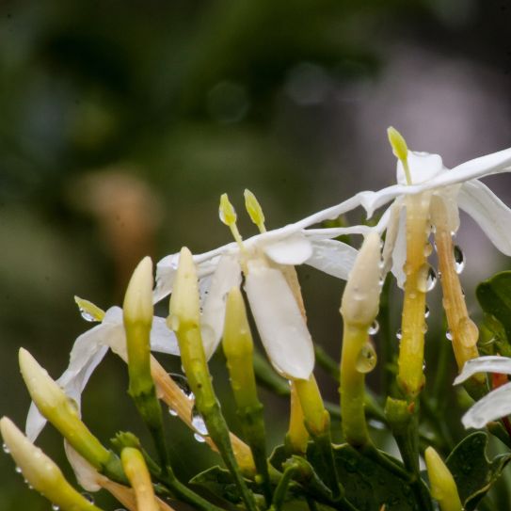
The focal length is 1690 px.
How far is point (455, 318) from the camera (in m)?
0.216
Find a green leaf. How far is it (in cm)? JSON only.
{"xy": [375, 489], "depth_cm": 21.3}
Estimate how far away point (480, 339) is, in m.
0.215
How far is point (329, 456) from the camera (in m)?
0.206
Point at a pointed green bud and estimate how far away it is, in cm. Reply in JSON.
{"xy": [61, 411], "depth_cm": 20.1}
